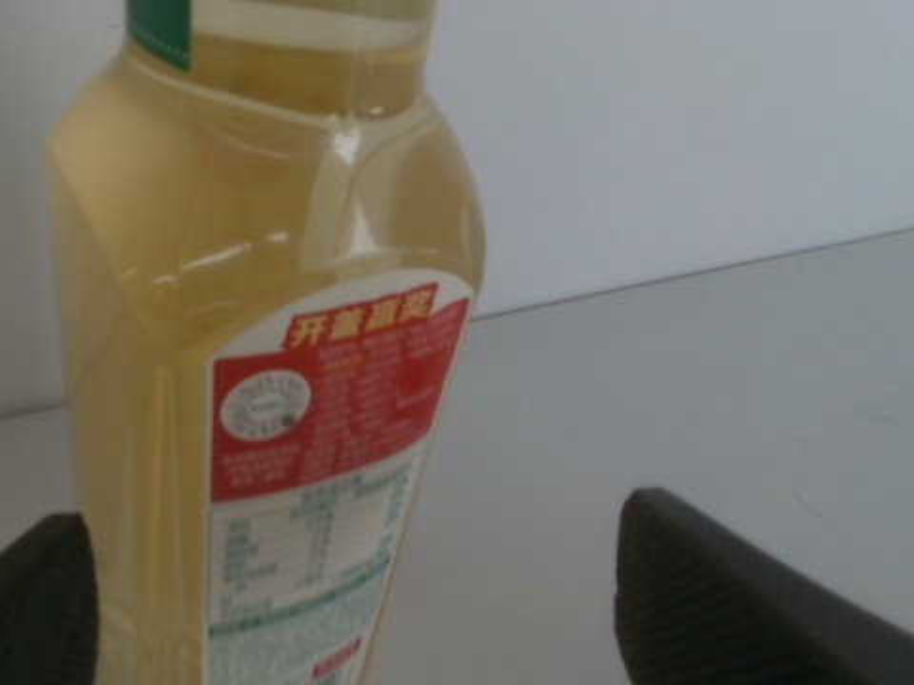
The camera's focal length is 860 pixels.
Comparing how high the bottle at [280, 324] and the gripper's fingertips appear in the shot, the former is higher.
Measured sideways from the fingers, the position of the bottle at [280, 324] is 1.2cm to the left.
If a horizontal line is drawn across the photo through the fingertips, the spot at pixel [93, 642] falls below it.
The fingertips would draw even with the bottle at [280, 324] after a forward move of 0.6cm.
